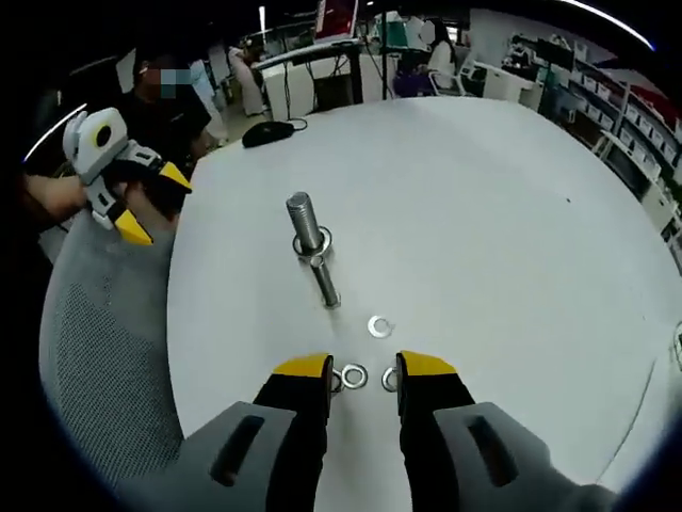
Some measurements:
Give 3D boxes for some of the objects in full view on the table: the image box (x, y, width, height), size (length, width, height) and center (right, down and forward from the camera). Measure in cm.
- silver metal bolt: [310, 256, 30, 52], [1.1, 1.1, 6.1], [-1.0, 2.4, 15.9] cm
- silver metal bolt: [286, 192, 38, 60], [1.9, 1.7, 6.8], [-2.7, -2.1, 18.8] cm

